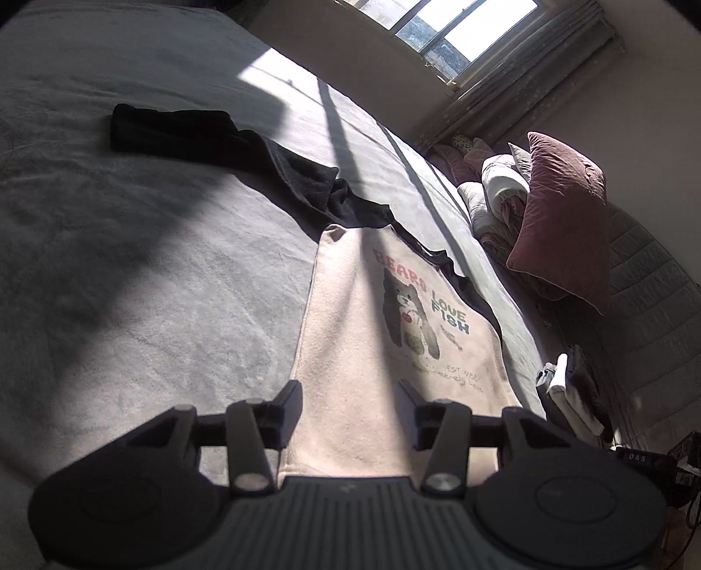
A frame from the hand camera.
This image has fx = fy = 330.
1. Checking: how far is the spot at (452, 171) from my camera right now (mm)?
1802 mm
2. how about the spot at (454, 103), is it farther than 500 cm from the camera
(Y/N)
N
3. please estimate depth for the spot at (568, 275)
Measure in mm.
873 mm
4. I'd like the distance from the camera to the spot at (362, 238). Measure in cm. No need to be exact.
43 cm
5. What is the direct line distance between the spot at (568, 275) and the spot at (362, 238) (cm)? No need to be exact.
81 cm
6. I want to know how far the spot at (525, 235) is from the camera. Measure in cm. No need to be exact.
93 cm
